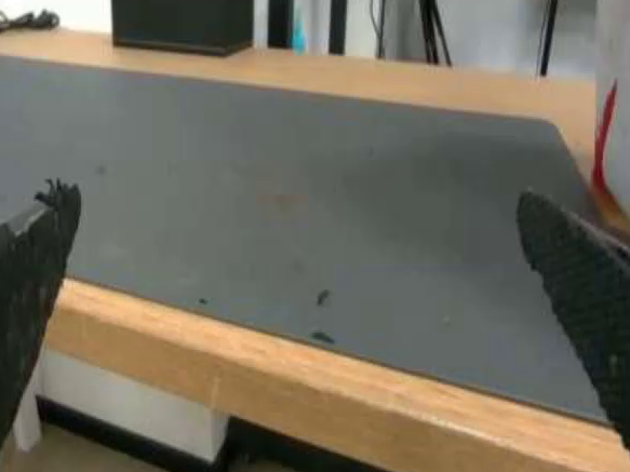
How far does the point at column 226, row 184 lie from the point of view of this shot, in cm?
38.7 cm
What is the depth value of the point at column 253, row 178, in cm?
39.8 cm
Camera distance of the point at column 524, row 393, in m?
0.225 m
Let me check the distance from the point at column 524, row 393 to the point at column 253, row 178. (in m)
0.231 m
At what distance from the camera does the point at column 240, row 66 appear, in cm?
73.3 cm
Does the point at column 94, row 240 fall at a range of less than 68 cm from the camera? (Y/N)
Y
